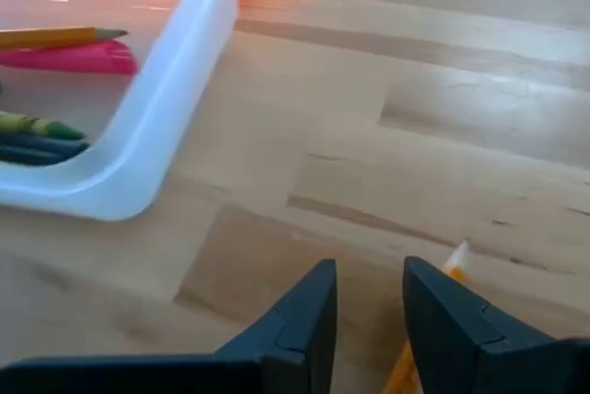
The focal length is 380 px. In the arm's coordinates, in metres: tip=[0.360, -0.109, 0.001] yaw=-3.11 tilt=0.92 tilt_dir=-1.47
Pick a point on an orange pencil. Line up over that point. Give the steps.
Orange pencil: at (454, 260)
Spot straight below the gripper: (366, 283)
Gap right in the image ≈ 0.028 m
Gap up in the image ≈ 0.007 m
Image right, in the arm's axes = (cos(yaw), sin(yaw)) = (cos(-3.11), sin(-3.11)) = (-1.000, -0.032)
Image up, in the arm's axes = (-sin(yaw), cos(yaw)) = (0.032, -1.000)
Move = gap right · image right + gap up · image up = 0.028 · (-1.000, -0.032) + 0.007 · (0.032, -1.000) = (-0.028, -0.008) m
New position = tip + move = (0.360, -0.109) + (-0.028, -0.008) = (0.332, -0.117) m
Length of the move = √((-0.028)² + (-0.008)²) = 0.029 m
Lined up to begin with (within 0.02 m)? 0.029 ≥ 0.02, so no
